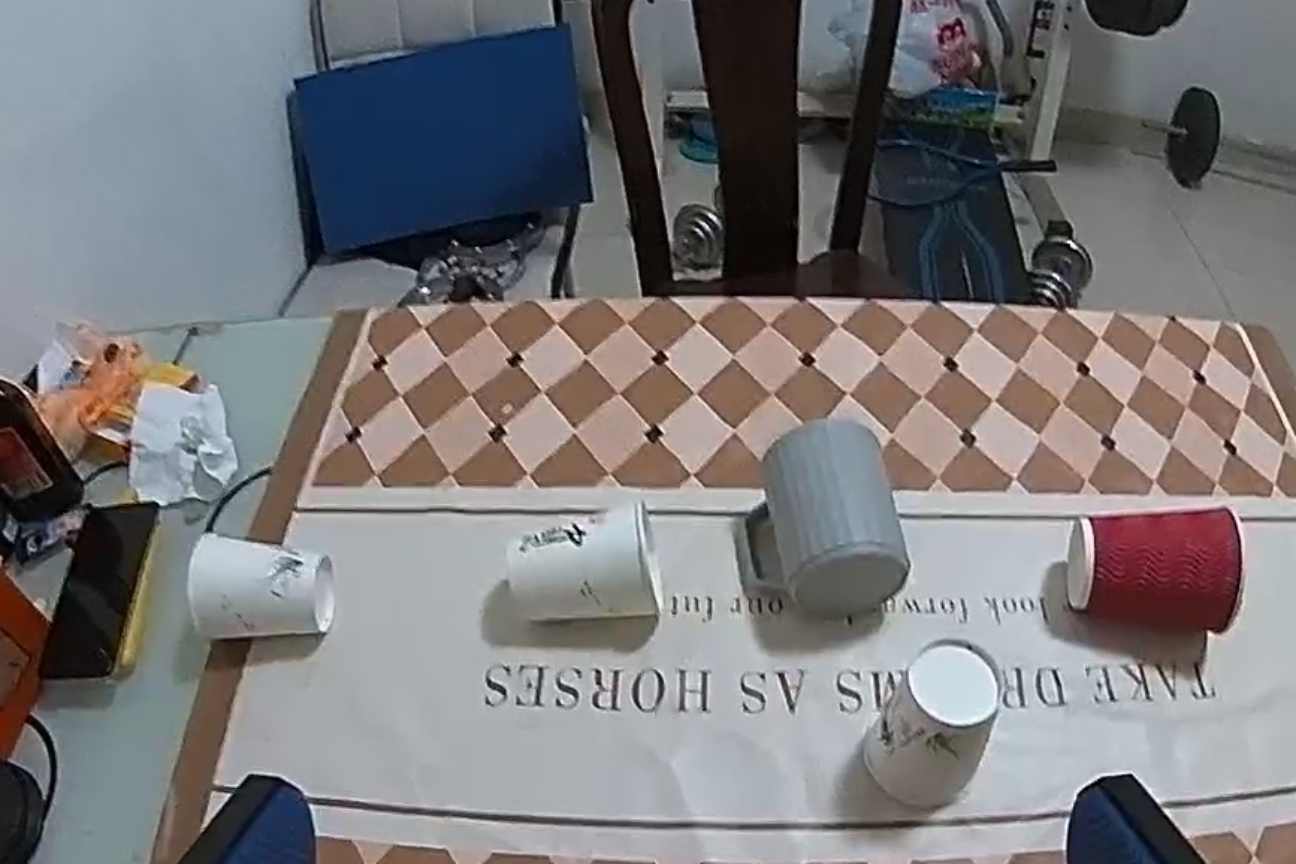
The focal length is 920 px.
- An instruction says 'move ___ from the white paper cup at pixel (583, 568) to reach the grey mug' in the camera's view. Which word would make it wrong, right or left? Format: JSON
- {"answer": "left"}
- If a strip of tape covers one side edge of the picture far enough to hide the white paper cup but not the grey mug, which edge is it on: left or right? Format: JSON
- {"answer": "left"}
